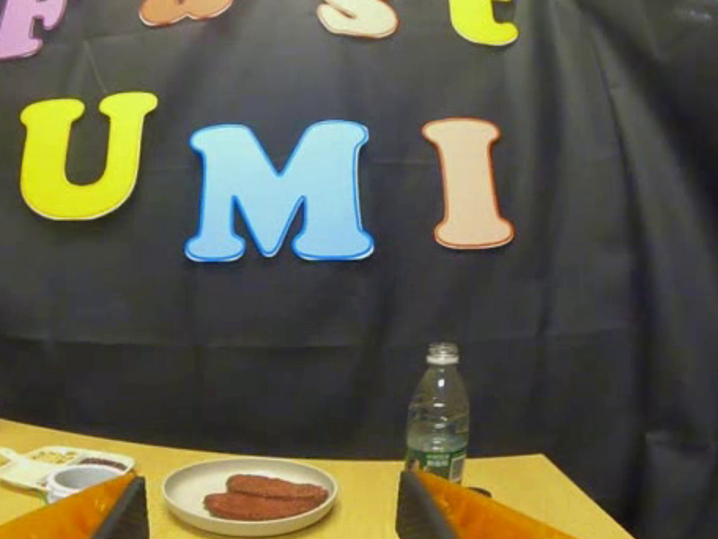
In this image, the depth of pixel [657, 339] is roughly 33.1 in.
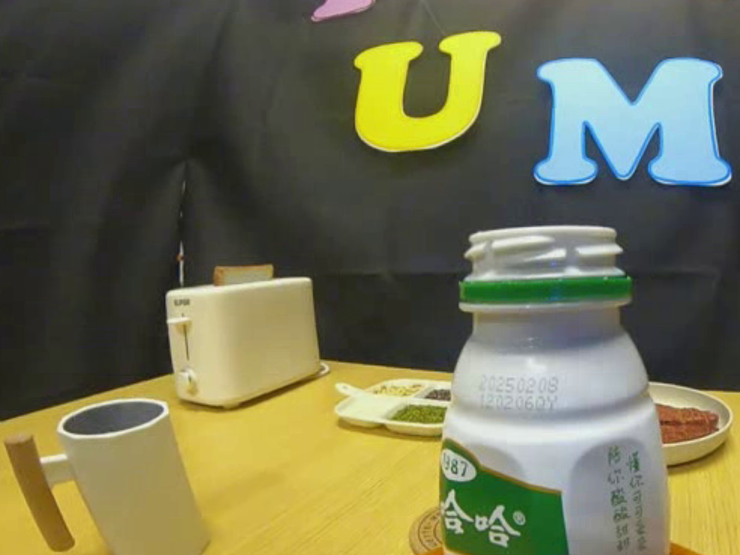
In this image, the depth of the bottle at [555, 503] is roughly 3.1 in.
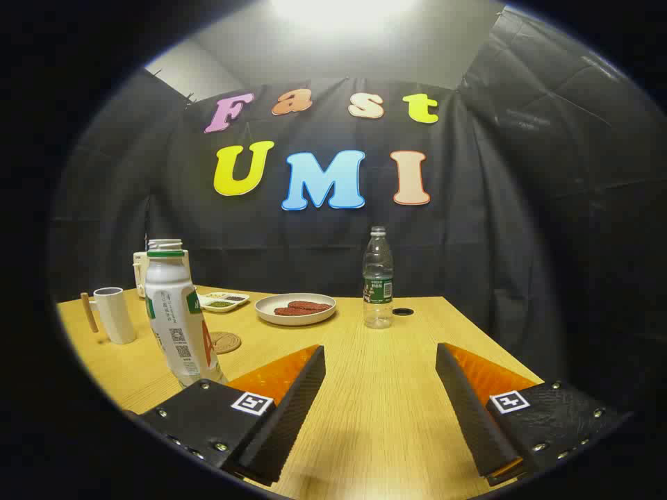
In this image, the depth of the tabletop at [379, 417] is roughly 6.2 in.
